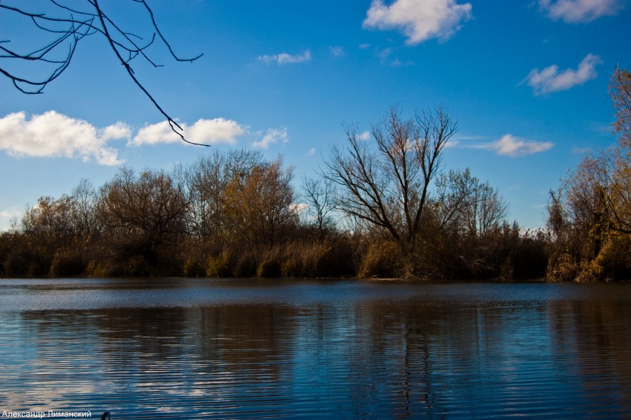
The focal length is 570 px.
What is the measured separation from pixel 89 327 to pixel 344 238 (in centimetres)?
2800

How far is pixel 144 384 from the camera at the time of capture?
5602 mm

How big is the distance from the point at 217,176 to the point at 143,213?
46.8 ft

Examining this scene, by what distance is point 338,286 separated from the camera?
2423 centimetres

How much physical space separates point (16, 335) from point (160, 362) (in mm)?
3960

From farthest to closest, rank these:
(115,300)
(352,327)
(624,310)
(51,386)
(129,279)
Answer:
(129,279) > (115,300) > (624,310) > (352,327) > (51,386)

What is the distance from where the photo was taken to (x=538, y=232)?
32.1 metres

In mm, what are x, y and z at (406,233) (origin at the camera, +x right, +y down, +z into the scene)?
(5359, 1374, 33594)

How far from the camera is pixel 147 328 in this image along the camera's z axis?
1017cm

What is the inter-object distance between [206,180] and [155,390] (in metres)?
50.3

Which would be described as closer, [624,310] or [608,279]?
[624,310]

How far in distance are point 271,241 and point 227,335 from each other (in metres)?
33.9

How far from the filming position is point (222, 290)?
71.8ft

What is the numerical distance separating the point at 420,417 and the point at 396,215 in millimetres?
30396

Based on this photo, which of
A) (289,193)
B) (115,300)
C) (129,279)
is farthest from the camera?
(289,193)

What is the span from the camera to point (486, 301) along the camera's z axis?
15.7 meters

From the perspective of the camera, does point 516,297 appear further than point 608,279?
No

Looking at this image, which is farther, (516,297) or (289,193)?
(289,193)

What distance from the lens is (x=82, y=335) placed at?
9266mm

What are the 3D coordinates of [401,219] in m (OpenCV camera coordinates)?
(5.18, 0.58, 34.25)

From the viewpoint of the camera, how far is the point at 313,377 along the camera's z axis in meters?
5.84

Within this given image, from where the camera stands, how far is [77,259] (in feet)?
133

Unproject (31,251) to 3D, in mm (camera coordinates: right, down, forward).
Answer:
(-20879, 3038, 42094)
